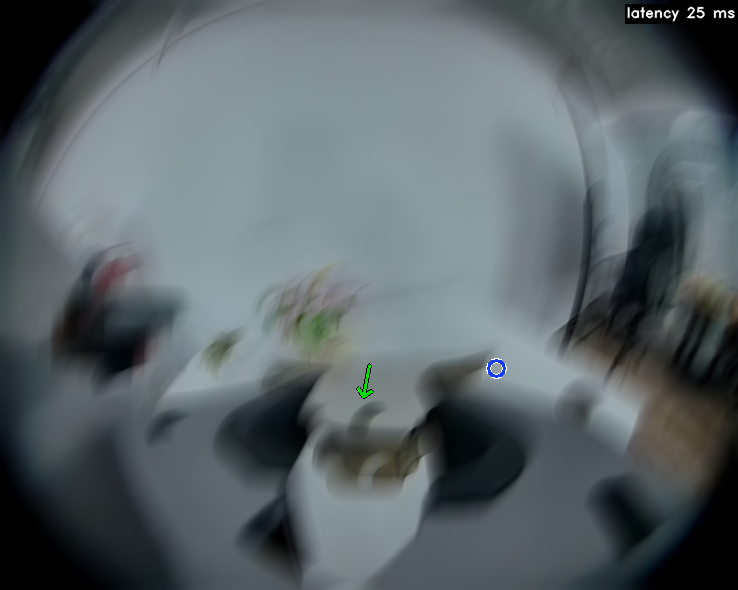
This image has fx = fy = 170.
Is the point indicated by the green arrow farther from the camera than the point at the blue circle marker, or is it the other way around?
Probably the point at the blue circle marker.
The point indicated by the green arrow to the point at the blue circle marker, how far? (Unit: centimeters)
About 29.4 centimetres.
